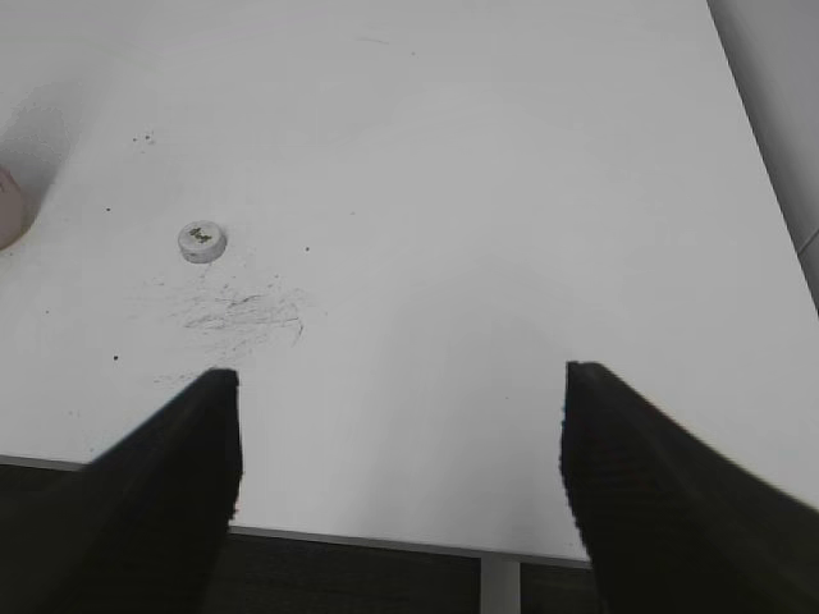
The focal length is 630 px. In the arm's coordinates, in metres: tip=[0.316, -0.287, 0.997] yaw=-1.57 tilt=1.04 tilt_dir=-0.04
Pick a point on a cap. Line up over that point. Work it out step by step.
Cap: at (201, 241)
Where the gripper would land: (363, 608)
Offset right in the image ≈ -0.114 m
Offset up in the image ≈ 0.221 m
Image right, in the arm's axes = (cos(yaw), sin(yaw)) = (cos(-1.57), sin(-1.57)) = (0.001, -1.000)
Image up, in the arm's axes = (-sin(yaw), cos(yaw)) = (1.000, 0.001)
Move = offset right × image right + offset up × image up = -0.114 × (0.001, -1.000) + 0.221 × (1.000, 0.001) = (0.221, 0.114) m
Target = tip + move = (0.316, -0.287) + (0.221, 0.114) = (0.537, -0.173) m
Distance to move = √(0.221² + 0.114²) = 0.249 m
Lined up to begin with (within 0.02 m)? 0.249 ≥ 0.02, so no
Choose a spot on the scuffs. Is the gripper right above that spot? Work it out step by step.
Scuffs: at (237, 311)
Where the gripper would land: (363, 608)
Offset right in the image ≈ -0.085 m
Offset up in the image ≈ 0.172 m
Image right, in the arm's axes = (cos(yaw), sin(yaw)) = (cos(-1.57), sin(-1.57)) = (0.001, -1.000)
Image up, in the arm's axes = (-sin(yaw), cos(yaw)) = (1.000, 0.001)
Move = offset right × image right + offset up × image up = -0.085 × (0.001, -1.000) + 0.172 × (1.000, 0.001) = (0.172, 0.085) m
Target = tip + move = (0.316, -0.287) + (0.172, 0.085) = (0.488, -0.202) m
Distance to move = √(0.172² + 0.085²) = 0.192 m
Lined up (within 0.02 m)? 0.192 ≥ 0.02, so no
